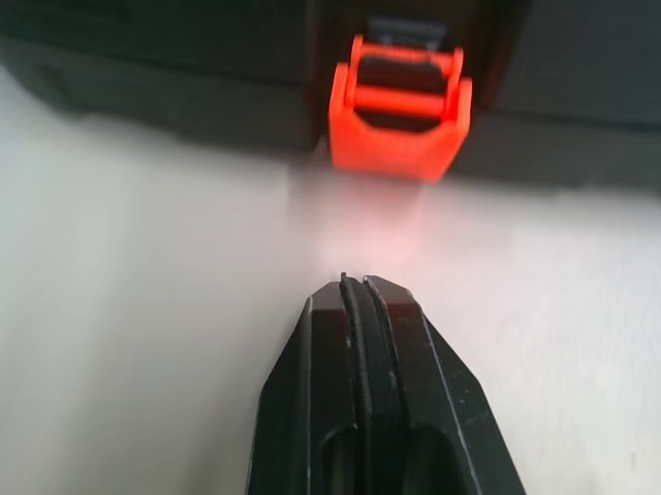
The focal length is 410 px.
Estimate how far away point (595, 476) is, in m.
0.086
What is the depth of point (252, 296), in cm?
9.9
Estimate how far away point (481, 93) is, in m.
0.083
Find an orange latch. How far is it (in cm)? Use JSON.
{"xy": [364, 146], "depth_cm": 8.4}
